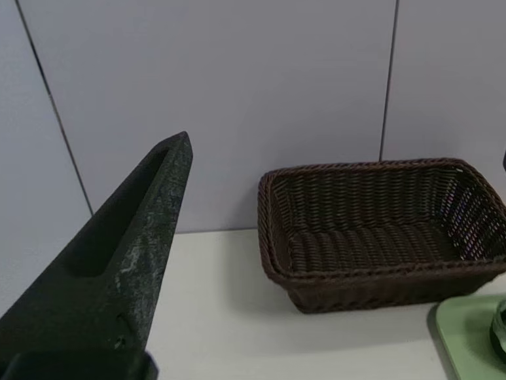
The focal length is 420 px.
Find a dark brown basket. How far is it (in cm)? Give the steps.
Position in the image: (389, 232)
Opposite edges: (388, 162), (398, 304)
Apparent size = √((398 − 388)² + (304 − 162)²) = 142 px
Physical size ≈ 18.6 cm
Depth = focal length × physical size / apparent size = 420 × 18.6 / 142 = 55.0 cm
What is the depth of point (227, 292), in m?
0.53
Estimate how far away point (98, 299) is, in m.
0.07
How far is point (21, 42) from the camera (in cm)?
45.5
